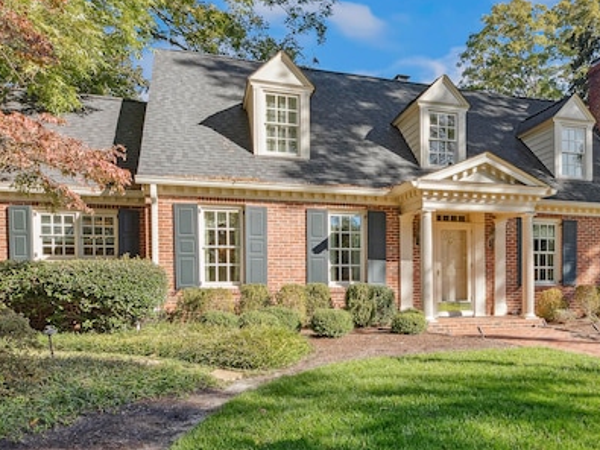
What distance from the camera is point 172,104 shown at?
12.1 m

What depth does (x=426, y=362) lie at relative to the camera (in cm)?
671

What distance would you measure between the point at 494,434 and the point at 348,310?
6.70m

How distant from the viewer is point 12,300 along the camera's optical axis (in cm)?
930

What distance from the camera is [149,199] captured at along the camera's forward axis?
10362 millimetres

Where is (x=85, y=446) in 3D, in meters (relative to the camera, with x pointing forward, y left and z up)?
(4.17, 1.90, -1.98)

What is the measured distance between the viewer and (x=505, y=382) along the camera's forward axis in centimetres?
547

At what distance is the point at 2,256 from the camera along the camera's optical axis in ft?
35.1

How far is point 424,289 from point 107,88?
13.6 m

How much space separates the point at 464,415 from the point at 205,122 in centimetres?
971

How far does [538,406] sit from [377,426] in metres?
1.82

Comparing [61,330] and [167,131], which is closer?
[61,330]

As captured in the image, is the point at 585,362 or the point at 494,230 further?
the point at 494,230

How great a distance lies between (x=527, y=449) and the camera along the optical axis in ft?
11.5

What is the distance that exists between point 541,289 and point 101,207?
1188 centimetres

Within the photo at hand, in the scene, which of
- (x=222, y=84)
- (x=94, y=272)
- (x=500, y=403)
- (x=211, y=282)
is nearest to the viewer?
(x=500, y=403)

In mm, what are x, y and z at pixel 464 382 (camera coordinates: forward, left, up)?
(5518, -2065, -1971)

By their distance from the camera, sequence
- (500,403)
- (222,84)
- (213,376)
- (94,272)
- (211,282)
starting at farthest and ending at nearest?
1. (222,84)
2. (211,282)
3. (94,272)
4. (213,376)
5. (500,403)

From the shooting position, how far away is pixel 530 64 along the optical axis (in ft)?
76.5

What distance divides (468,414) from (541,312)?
9.00 m

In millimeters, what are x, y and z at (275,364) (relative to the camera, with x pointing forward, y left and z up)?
(6872, 350, -2106)

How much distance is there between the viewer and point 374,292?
34.5 feet

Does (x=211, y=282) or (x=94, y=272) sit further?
(x=211, y=282)
